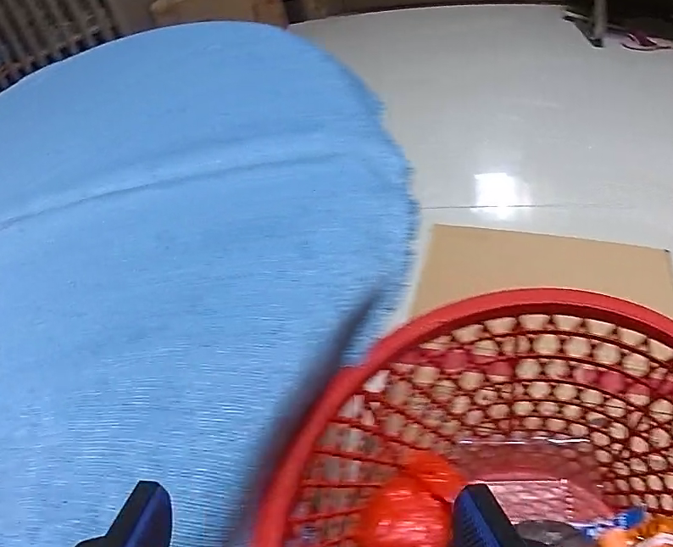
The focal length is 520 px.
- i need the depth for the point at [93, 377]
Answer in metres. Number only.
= 0.199
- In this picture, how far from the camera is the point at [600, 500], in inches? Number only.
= 11.0
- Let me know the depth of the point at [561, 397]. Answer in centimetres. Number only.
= 26.8
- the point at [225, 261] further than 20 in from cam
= No
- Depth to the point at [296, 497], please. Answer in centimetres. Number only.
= 19.9
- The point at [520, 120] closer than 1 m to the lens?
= No
